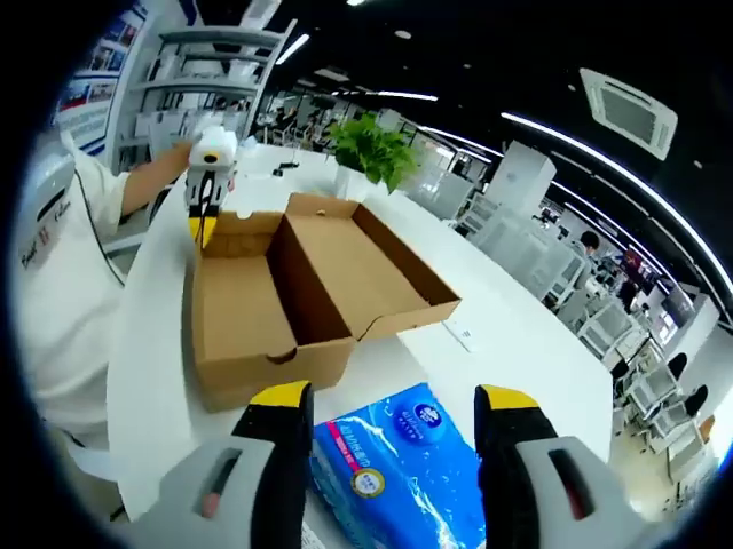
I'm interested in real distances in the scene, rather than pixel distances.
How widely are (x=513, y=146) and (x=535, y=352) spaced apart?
208.35 inches

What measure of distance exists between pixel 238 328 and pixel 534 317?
0.812m

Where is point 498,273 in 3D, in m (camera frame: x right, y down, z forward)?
(0.453, -0.020, 0.896)

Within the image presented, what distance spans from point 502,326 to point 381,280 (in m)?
0.387

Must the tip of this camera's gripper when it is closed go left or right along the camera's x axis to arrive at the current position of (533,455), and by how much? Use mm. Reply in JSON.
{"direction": "right", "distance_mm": 33}

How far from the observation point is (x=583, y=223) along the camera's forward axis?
375.0 cm

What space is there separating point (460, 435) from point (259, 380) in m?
0.176

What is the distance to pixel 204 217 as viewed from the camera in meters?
0.281

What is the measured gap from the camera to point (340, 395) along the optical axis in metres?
0.269

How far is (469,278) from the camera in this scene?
0.727m

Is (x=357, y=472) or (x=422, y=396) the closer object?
(x=357, y=472)

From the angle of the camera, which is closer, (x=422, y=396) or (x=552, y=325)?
(x=422, y=396)

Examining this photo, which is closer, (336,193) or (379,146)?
(379,146)

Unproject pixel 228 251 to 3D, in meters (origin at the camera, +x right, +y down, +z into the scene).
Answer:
(-0.284, -0.051, 0.368)

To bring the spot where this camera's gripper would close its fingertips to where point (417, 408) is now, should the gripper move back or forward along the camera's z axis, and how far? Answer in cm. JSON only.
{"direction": "forward", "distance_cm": 2.5}

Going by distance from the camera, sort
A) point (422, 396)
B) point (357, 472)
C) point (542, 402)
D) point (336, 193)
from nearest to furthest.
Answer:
point (357, 472) < point (422, 396) < point (542, 402) < point (336, 193)

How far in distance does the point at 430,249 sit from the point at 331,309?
58.9cm

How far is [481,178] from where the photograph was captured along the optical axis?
15.000ft

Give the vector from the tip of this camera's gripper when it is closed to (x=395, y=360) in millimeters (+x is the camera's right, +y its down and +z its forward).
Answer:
(4, 68, 221)

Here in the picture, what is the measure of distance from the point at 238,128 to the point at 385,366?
262.5 cm

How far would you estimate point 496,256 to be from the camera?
1.058 meters

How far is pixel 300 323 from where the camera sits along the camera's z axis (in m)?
0.320

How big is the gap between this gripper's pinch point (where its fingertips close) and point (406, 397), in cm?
4.3

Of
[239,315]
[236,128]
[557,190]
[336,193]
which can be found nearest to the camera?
[239,315]

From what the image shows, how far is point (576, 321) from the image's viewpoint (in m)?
2.107

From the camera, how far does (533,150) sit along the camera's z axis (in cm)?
386.8

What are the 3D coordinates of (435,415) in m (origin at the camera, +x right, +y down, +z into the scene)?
(0.036, 0.099, 0.152)
